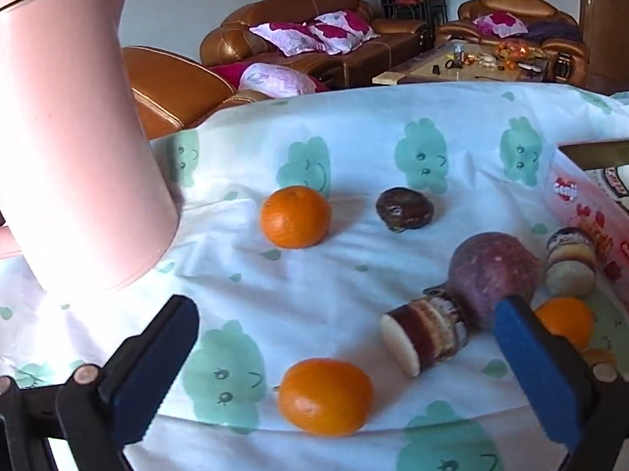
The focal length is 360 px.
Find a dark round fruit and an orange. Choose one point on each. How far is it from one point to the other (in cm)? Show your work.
Dark round fruit: pixel (404, 209), depth ≈ 23.4 cm
Orange: pixel (295, 216), depth ≈ 22.7 cm
Gap in the image plane ≈ 7.2 cm
Depth gap = 23.4 - 22.7 = 0.7 cm
Total distance = √(gap in the image plane² + depth gap²) = √(7.2² + 0.7²) = 7.2 cm
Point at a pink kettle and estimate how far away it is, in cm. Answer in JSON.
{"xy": [47, 131], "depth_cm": 15.0}
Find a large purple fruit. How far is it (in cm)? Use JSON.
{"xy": [495, 276], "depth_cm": 15.3}
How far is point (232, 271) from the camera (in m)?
0.223
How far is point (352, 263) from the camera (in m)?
0.225
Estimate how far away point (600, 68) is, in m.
3.280
